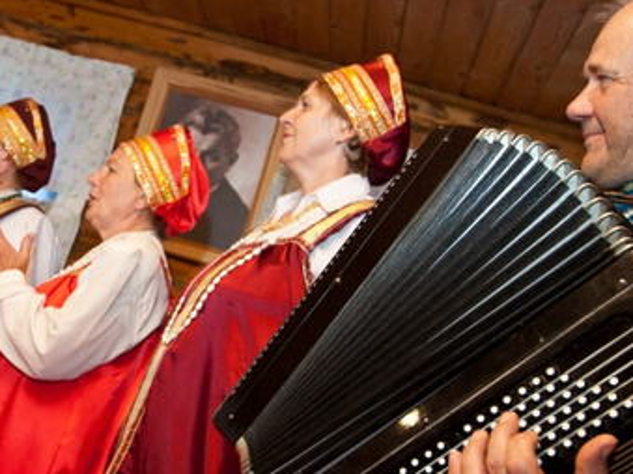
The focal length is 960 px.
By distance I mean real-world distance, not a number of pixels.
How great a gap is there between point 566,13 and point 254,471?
3.01 metres

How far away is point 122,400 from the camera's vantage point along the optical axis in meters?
2.04

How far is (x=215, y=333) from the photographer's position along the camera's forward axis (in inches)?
68.7

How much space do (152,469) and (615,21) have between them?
97cm

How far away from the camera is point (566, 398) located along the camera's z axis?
1.00m

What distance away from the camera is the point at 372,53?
4.69 m

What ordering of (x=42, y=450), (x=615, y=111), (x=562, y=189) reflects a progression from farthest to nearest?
(x=42, y=450) > (x=615, y=111) > (x=562, y=189)

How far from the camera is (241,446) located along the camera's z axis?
4.28 feet

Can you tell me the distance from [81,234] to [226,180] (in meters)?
0.78

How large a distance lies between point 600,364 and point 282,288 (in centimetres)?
88

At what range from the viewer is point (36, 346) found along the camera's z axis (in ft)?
6.29

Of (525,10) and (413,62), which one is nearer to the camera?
(525,10)

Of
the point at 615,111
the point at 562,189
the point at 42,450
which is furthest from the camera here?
the point at 42,450

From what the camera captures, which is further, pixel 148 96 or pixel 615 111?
pixel 148 96

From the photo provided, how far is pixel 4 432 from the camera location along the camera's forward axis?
199cm

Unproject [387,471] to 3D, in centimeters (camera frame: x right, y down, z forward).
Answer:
(7, 26, 108)

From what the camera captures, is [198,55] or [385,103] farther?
[198,55]

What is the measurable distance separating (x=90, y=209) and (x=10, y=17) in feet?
9.58

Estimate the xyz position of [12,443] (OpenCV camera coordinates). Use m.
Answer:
(-0.65, 0.44, 1.97)

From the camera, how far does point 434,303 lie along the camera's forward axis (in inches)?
45.4

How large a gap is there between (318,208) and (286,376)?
733 mm

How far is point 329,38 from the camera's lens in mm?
4661

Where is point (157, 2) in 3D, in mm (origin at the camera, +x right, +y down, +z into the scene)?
(-784, -1151, 4749)
